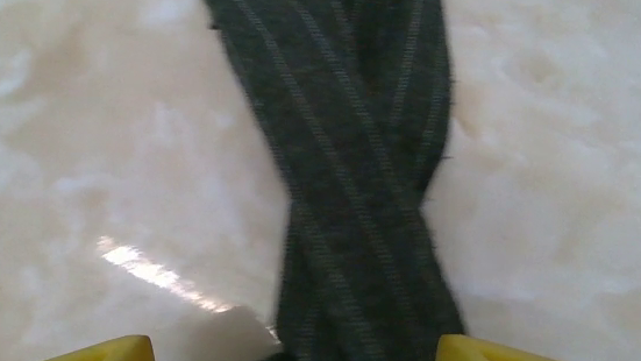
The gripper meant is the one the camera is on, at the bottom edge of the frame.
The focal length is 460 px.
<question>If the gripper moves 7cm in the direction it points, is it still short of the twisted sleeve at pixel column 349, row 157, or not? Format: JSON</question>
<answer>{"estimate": false}</answer>
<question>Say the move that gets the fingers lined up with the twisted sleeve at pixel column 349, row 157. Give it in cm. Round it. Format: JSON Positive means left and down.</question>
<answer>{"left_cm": -2, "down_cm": -2}</answer>
